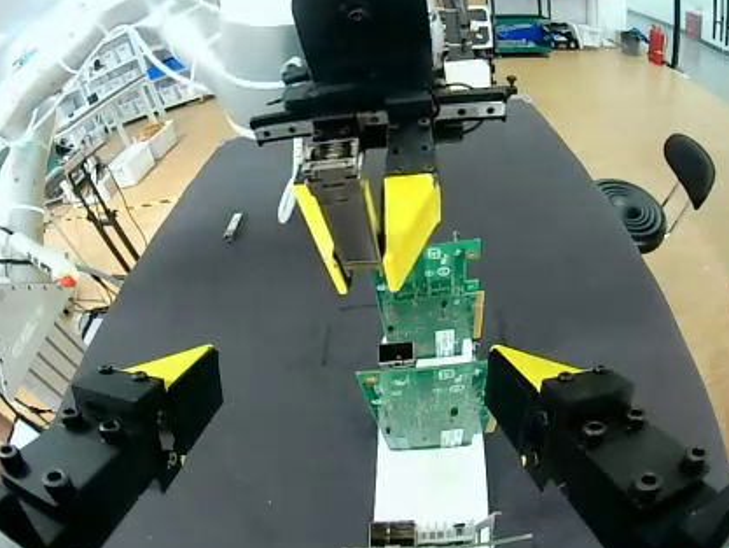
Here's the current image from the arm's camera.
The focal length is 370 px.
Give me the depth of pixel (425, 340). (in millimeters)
Maybe 265 mm.
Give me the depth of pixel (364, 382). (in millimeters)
Maybe 160 mm.
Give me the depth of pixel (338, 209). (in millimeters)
Maybe 98 mm.
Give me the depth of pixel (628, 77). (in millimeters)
Maybe 2334 mm.
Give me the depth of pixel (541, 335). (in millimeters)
Maybe 303 mm.
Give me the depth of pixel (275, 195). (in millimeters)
Maybe 553 mm.
